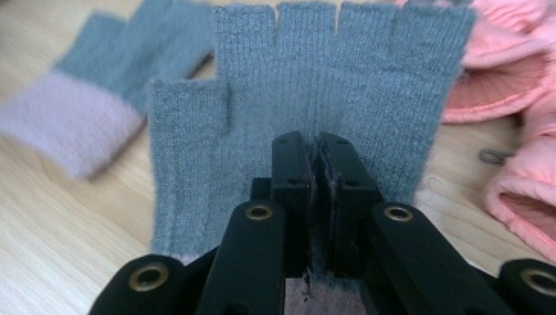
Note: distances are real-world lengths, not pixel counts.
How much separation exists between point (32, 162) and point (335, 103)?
0.195 metres

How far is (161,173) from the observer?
0.115 meters

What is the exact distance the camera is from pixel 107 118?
198 millimetres

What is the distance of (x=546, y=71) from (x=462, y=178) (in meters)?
0.073

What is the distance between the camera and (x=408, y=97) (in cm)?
10.6

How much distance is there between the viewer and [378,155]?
0.116 metres

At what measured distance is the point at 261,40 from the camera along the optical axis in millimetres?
107

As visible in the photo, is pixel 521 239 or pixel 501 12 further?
pixel 501 12

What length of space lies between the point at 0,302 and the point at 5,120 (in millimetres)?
103

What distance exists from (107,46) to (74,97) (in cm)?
5.0

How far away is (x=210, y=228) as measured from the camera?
0.412 feet

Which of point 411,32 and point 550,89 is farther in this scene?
point 550,89

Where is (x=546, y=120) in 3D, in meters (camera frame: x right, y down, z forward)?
(0.136, -0.019, 0.167)

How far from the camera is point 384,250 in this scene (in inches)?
2.52

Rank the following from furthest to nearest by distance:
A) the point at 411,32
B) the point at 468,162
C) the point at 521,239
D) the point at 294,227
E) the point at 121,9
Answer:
the point at 121,9
the point at 468,162
the point at 521,239
the point at 411,32
the point at 294,227

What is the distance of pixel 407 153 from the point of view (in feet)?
0.376

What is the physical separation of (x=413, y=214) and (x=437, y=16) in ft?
0.221

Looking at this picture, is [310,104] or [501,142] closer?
[310,104]

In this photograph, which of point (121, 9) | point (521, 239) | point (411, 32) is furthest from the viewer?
point (121, 9)

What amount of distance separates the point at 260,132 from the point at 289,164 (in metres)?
0.032

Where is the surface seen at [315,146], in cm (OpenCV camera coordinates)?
(1.3, -0.4, 11.3)

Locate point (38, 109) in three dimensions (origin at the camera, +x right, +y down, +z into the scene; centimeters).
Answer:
(-14.9, -3.0, 20.3)

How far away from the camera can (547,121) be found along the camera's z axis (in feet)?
0.544
